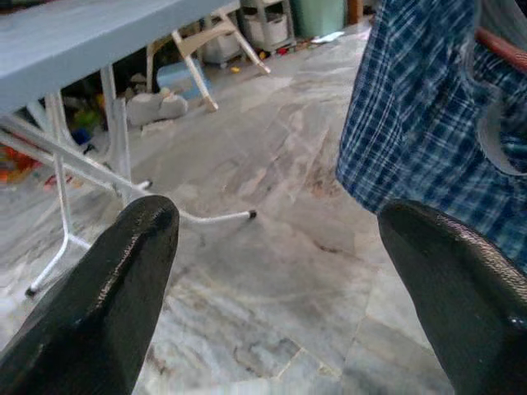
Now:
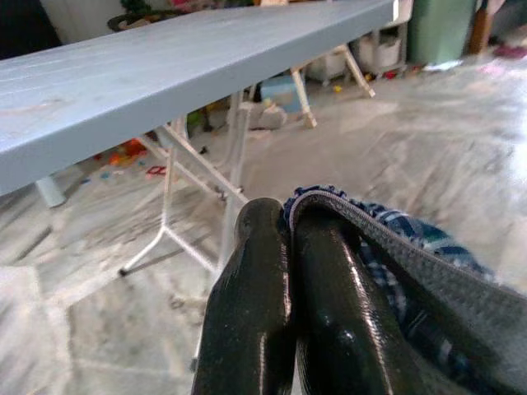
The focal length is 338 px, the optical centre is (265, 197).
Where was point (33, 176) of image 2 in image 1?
out of view
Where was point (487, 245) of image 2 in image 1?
hidden
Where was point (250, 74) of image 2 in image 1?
[96, 58]
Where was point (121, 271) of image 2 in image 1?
[29, 292]
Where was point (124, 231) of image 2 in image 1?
[27, 250]
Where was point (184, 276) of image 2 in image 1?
hidden
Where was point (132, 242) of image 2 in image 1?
[39, 259]
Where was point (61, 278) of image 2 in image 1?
out of view
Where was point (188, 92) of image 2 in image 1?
[24, 83]
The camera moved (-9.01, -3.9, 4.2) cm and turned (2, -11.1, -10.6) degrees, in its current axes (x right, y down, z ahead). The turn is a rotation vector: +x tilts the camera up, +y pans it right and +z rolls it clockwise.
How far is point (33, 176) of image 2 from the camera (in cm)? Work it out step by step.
Same point in image 1: out of view, so can't triangulate
Depth: about 36.7 cm
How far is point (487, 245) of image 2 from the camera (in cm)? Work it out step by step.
Same point in image 1: hidden, so can't triangulate
Depth: about 102.6 cm
